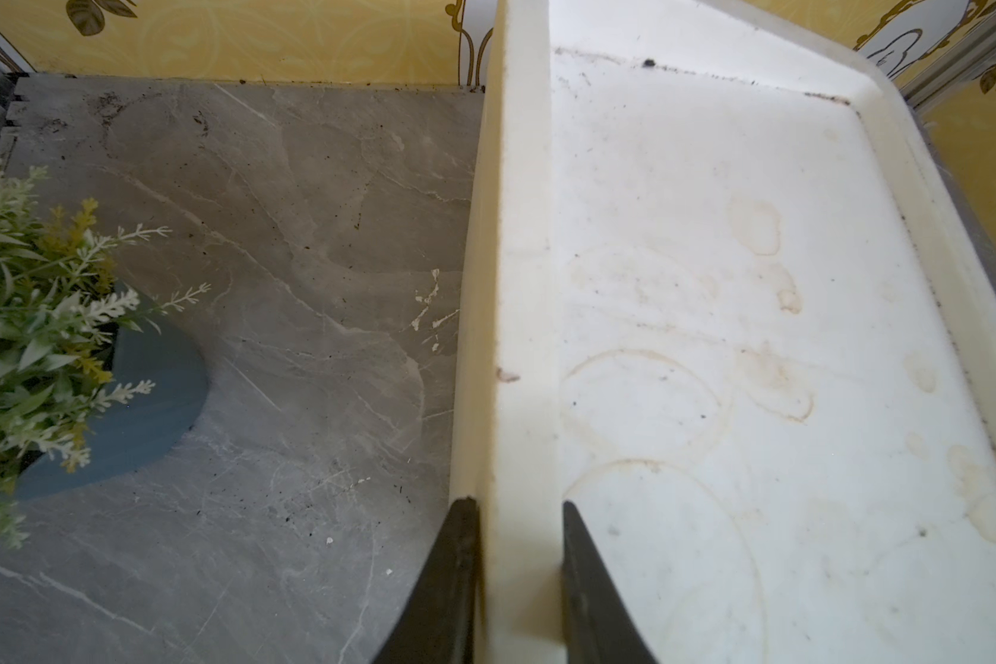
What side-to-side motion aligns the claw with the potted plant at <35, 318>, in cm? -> left 19.3 centimeters
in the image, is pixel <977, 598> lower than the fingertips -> yes
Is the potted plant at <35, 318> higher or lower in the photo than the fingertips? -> higher
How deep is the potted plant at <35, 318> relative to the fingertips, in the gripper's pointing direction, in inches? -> around 3.2 inches
